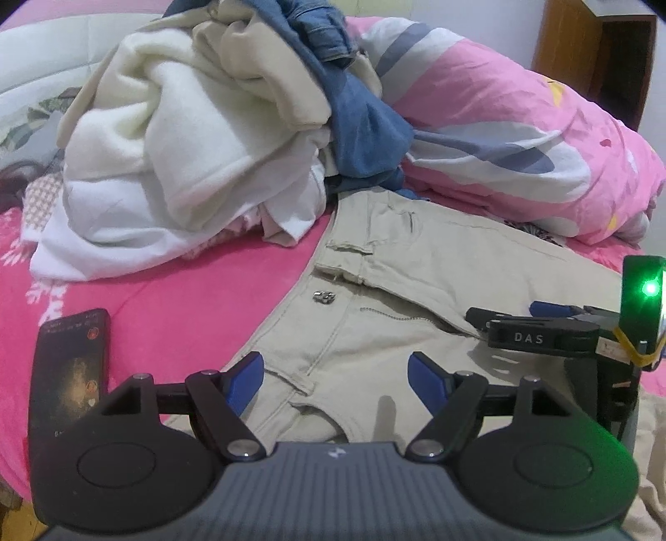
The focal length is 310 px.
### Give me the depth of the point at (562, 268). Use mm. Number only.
381

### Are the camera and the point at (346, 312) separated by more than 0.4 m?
no

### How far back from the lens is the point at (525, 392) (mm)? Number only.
81

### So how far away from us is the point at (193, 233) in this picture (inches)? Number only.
10.1

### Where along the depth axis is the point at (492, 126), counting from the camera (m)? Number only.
0.381

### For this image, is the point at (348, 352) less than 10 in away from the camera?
yes

